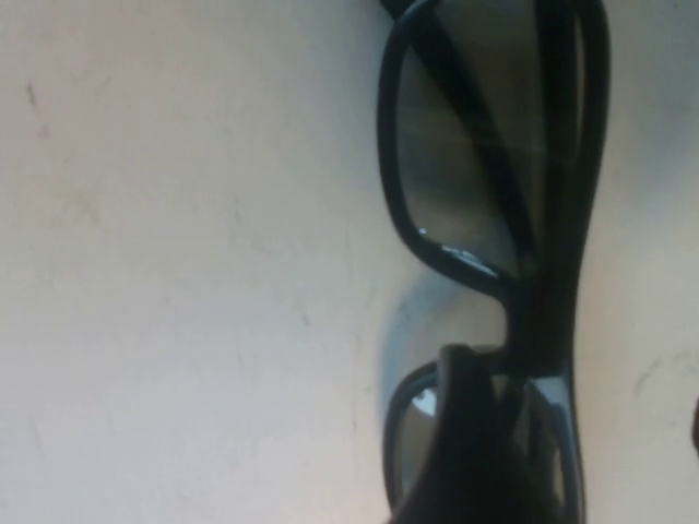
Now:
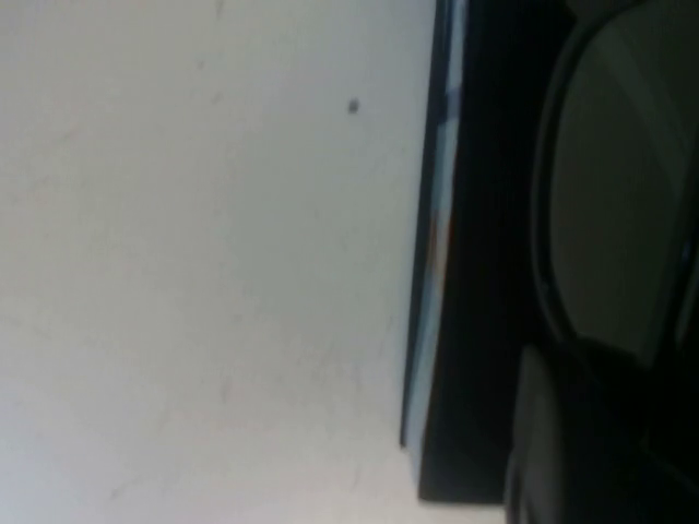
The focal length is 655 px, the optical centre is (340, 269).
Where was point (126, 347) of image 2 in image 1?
out of view
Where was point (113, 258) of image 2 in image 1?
out of view
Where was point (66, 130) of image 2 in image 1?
out of view
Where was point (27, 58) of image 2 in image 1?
out of view
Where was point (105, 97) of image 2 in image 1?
out of view
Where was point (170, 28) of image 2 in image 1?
out of view
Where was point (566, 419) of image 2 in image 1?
on the gripper
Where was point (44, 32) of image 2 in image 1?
out of view
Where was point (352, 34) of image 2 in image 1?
out of view
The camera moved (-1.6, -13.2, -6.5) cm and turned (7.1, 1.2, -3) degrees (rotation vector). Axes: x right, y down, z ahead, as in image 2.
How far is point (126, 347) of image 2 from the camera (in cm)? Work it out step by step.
Match in image 1: out of view, so can't triangulate
Depth: about 20.2 cm
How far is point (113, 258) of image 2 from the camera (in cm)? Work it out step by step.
Match in image 1: out of view, so can't triangulate
Depth: about 19.8 cm
